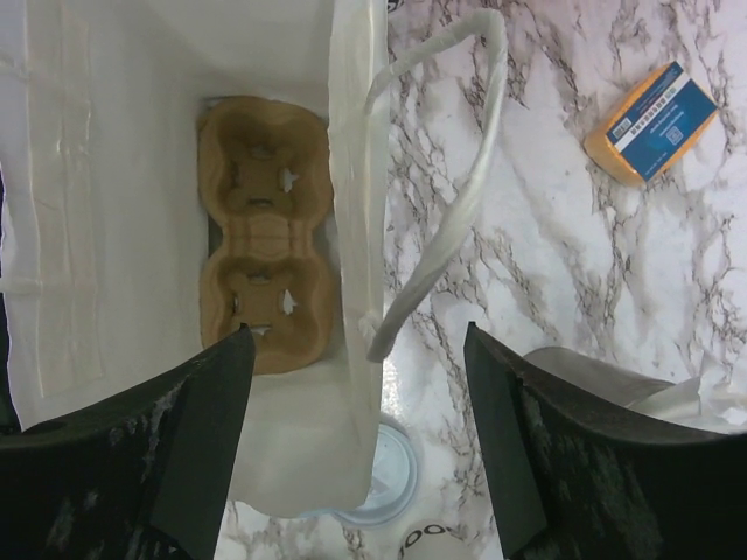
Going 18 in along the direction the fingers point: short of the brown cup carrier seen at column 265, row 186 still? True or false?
False.
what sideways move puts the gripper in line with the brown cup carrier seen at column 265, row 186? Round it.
It comes to 3 in to the left.
